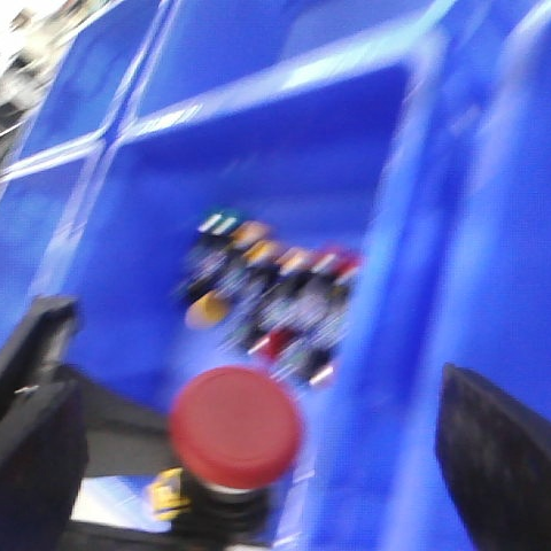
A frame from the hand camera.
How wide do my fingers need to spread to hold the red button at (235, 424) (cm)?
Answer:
4 centimeters.
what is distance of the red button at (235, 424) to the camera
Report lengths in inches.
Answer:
6 inches.
